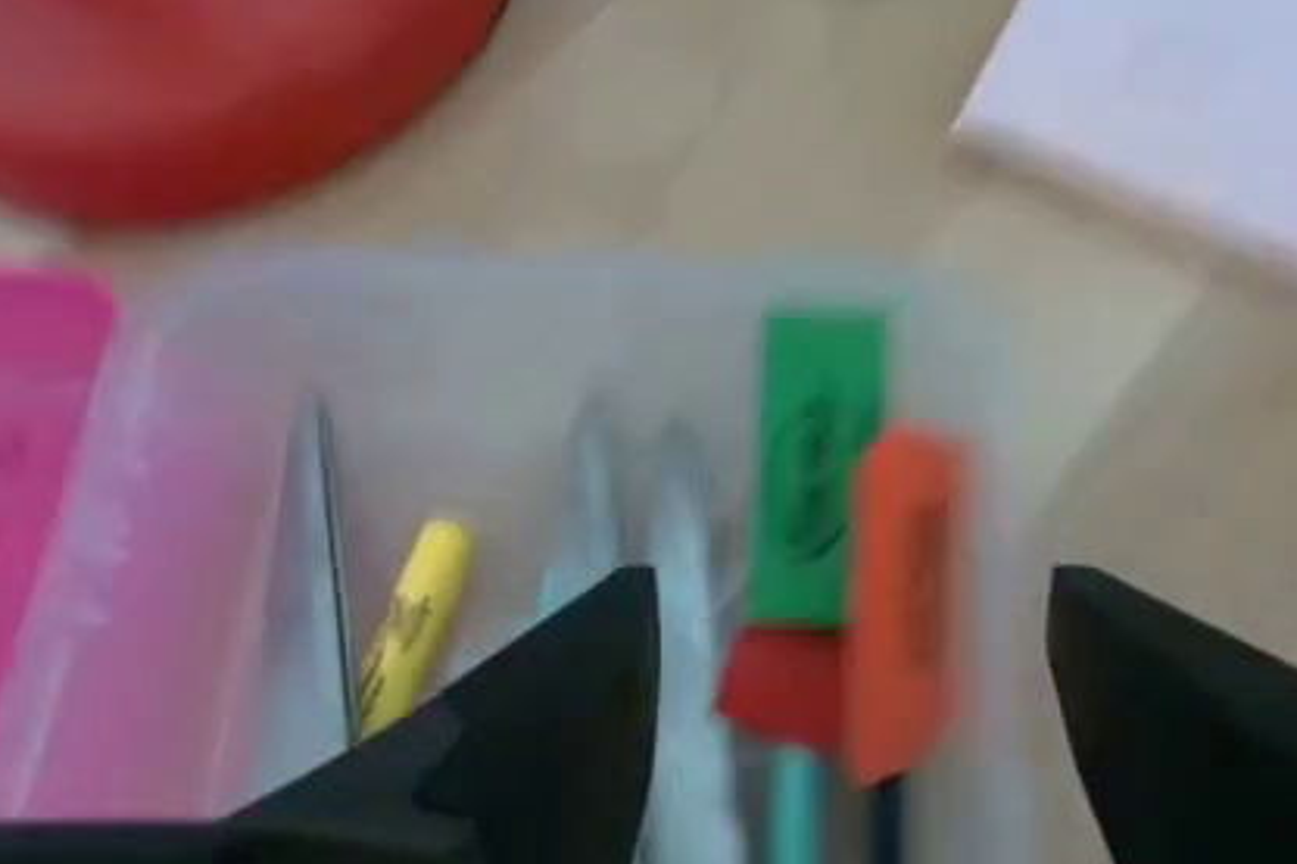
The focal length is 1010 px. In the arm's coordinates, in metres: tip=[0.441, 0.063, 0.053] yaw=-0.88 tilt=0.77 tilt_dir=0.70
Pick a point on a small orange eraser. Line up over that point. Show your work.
Small orange eraser: at (908, 488)
Spot straight below the gripper: (846, 673)
Gap right in the image ~ 0.009 m
Gap up in the image ~ 0.025 m
Image right, in the arm's axes = (cos(yaw), sin(yaw)) = (cos(-0.88), sin(-0.88)) = (0.637, -0.771)
Image up, in the arm's axes = (-sin(yaw), cos(yaw)) = (0.771, 0.637)
Move = gap right * image right + gap up * image up = 0.009 * (0.637, -0.771) + 0.025 * (0.771, 0.637) = (0.025, 0.009) m
New position = tip + move = (0.441, 0.063) + (0.025, 0.009) = (0.466, 0.072) m
Distance to move = sqrt(0.025**2 + 0.009**2) = 0.027 m
Lined up before the move (within 0.02 m)? 0.027 >= 0.02, so no
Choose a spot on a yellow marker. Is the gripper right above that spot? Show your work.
Yellow marker: at (403, 647)
Spot straight below the gripper: (846, 673)
Gap right in the image ~ -0.068 m
Gap up in the image ~ 0.008 m
Image right, in the arm's axes = (cos(yaw), sin(yaw)) = (cos(-0.88), sin(-0.88)) = (0.637, -0.771)
Image up, in the arm's axes = (-sin(yaw), cos(yaw)) = (0.771, 0.637)
Move = gap right * image right + gap up * image up = -0.068 * (0.637, -0.771) + 0.008 * (0.771, 0.637) = (-0.037, 0.058) m
New position = tip + move = (0.441, 0.063) + (-0.037, 0.058) = (0.404, 0.121) m
Distance to move = sqrt((-0.037)**2 + 0.058**2) = 0.069 m
Lined up (within 0.02 m)? 0.069 >= 0.02, so no
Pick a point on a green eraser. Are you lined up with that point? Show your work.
Green eraser: at (827, 341)
Spot straight below the gripper: (846, 673)
Gap right in the image ~ -0.001 m
Gap up in the image ~ 0.050 m
Image right, in the arm's axes = (cos(yaw), sin(yaw)) = (cos(-0.88), sin(-0.88)) = (0.637, -0.771)
Image up, in the arm's axes = (-sin(yaw), cos(yaw)) = (0.771, 0.637)
Move = gap right * image right + gap up * image up = -0.001 * (0.637, -0.771) + 0.050 * (0.771, 0.637) = (0.038, 0.033) m
New position = tip + move = (0.441, 0.063) + (0.038, 0.033) = (0.479, 0.096) m
Distance to move = sqrt(0.038**2 + 0.033**2) = 0.050 m
Lined up (within 0.02 m)? 0.050 >= 0.02, so no
